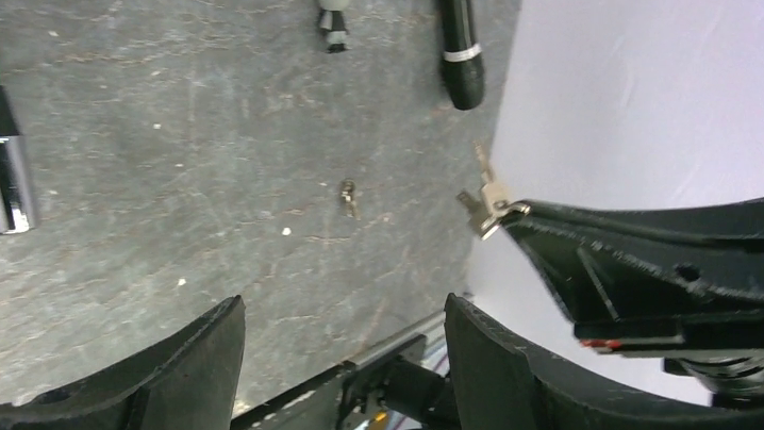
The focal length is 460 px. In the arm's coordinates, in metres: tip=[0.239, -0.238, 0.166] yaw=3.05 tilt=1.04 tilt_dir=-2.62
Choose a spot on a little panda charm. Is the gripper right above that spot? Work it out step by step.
Little panda charm: at (332, 25)
Going straight down, the gripper lands at: (92, 219)
Error right in the image ≈ 0.183 m
Error up in the image ≈ 0.103 m
Image right, in the arm's axes = (cos(yaw), sin(yaw)) = (cos(3.05), sin(3.05)) = (-0.996, 0.091)
Image up, in the arm's axes = (-sin(yaw), cos(yaw)) = (-0.091, -0.996)
Move = error right × image right + error up × image up = 0.183 × (-0.996, 0.091) + 0.103 × (-0.091, -0.996) = (-0.192, -0.086) m
Goal = tip + move = (0.239, -0.238) + (-0.192, -0.086) = (0.047, -0.324) m
Length of the move = √((-0.192)² + (-0.086)²) = 0.210 m
Lined up (within 0.02 m)? 0.210 ≥ 0.02, so no
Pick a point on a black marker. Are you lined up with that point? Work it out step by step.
Black marker: at (461, 64)
Going straight down, the gripper lands at: (92, 219)
Error right in the image ≈ 0.388 m
Error up in the image ≈ 0.080 m
Image right, in the arm's axes = (cos(yaw), sin(yaw)) = (cos(3.05), sin(3.05)) = (-0.996, 0.091)
Image up, in the arm's axes = (-sin(yaw), cos(yaw)) = (-0.091, -0.996)
Move = error right × image right + error up × image up = 0.388 × (-0.996, 0.091) + 0.080 × (-0.091, -0.996) = (-0.394, -0.044) m
Goal = tip + move = (0.239, -0.238) + (-0.394, -0.044) = (-0.155, -0.282) m
Length of the move = √((-0.394)² + (-0.044)²) = 0.396 m
Lined up (within 0.02 m)? 0.396 ≥ 0.02, so no
